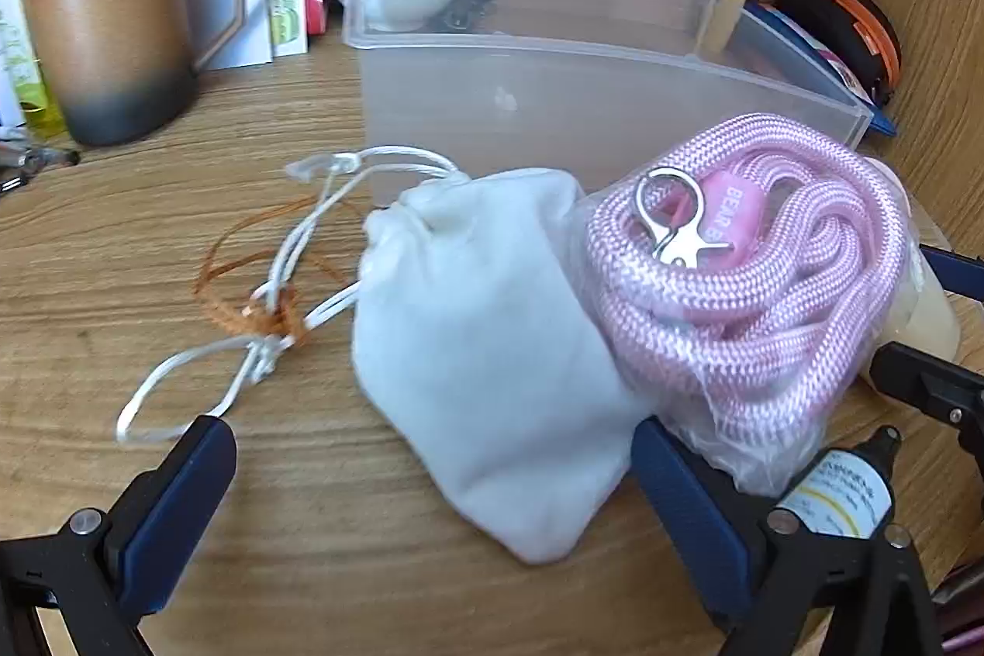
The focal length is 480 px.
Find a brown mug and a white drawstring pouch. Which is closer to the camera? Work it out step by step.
Brown mug: at (105, 1), depth ~ 14.9 cm
White drawstring pouch: at (480, 355), depth ~ 10.4 cm
Comparison: 10.4 < 14.9
Closer to the camera: white drawstring pouch
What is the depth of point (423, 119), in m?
0.159
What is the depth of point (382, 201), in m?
0.190
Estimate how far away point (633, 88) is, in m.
0.156
